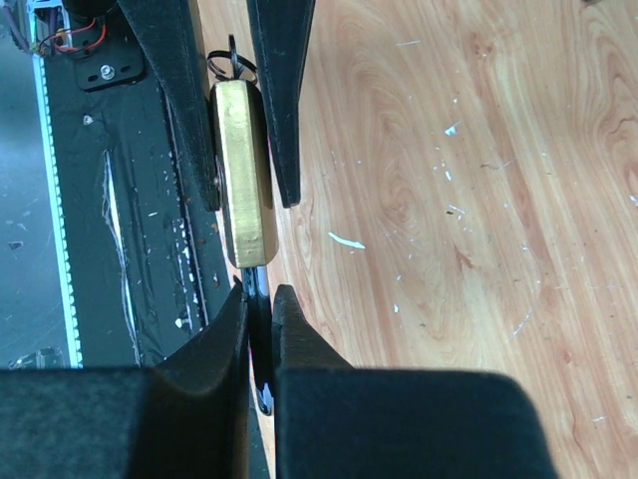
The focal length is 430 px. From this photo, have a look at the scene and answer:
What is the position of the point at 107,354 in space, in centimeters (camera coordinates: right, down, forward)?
(-19.2, 10.5, 37.5)

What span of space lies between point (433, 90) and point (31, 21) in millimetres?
419

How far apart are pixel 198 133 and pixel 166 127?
323 mm

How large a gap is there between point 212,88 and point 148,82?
352 millimetres

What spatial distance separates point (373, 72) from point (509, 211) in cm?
17.4

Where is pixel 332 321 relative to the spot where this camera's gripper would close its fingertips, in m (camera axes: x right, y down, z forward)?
(0.028, 0.052, 0.225)

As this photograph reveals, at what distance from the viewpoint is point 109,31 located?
0.411m

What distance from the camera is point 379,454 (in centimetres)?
3.0

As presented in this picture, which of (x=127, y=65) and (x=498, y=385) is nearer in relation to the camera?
(x=498, y=385)

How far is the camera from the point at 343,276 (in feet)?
1.240

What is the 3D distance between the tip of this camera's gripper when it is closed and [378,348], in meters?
0.242

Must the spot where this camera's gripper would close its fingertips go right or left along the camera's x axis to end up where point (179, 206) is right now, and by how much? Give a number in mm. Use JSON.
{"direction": "left", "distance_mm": 114}

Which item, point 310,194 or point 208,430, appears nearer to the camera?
point 208,430

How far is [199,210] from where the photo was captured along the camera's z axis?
0.396m

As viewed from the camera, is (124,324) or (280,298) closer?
(280,298)

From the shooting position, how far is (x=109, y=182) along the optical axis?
39.7 cm

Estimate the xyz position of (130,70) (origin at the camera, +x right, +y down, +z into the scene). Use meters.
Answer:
(-0.186, -0.166, 0.406)

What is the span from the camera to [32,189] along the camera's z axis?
39.9 cm

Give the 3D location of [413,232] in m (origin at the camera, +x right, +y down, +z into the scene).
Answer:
(0.081, -0.007, 0.381)

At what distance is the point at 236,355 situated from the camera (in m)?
0.085

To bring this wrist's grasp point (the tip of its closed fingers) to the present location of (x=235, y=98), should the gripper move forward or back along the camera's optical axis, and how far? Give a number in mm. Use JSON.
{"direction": "back", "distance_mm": 39}

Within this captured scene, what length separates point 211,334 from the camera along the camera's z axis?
95 mm

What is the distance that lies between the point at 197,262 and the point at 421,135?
0.765 feet

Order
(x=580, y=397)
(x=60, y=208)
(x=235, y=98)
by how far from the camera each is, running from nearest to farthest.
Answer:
(x=235, y=98), (x=580, y=397), (x=60, y=208)

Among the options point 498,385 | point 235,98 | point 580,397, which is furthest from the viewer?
point 580,397

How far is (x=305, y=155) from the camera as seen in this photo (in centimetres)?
39.4

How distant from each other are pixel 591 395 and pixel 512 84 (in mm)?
269
